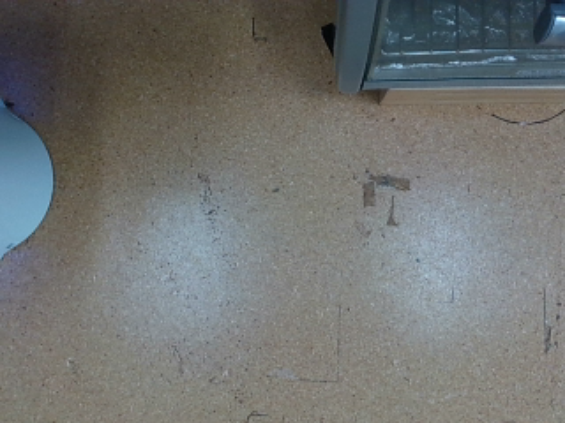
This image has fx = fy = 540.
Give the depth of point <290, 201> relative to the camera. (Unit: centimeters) 51.7 cm
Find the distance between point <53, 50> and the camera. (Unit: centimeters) 52.5 cm
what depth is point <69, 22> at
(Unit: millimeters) 525 mm
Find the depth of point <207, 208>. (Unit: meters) 0.519 m
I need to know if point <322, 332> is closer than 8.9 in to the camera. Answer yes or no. no
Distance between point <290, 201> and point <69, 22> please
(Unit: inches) 10.8 in
